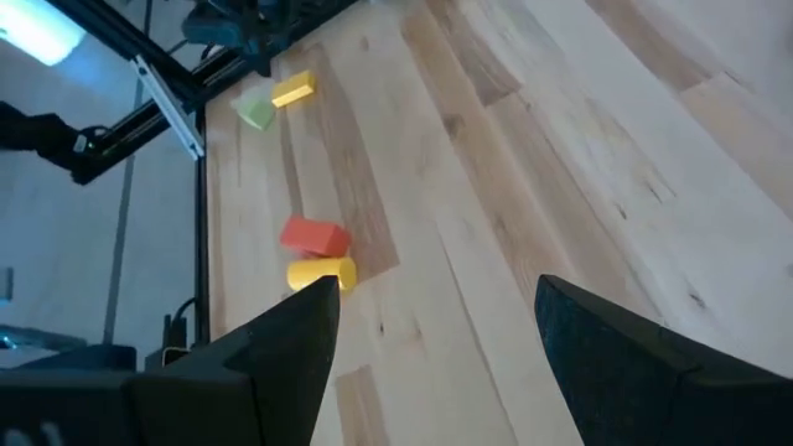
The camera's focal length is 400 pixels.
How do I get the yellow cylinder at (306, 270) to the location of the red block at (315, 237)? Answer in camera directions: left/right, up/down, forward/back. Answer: Right by 0.007 m; up by 0.031 m; forward by 0.007 m.
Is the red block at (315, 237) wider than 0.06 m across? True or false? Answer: False.
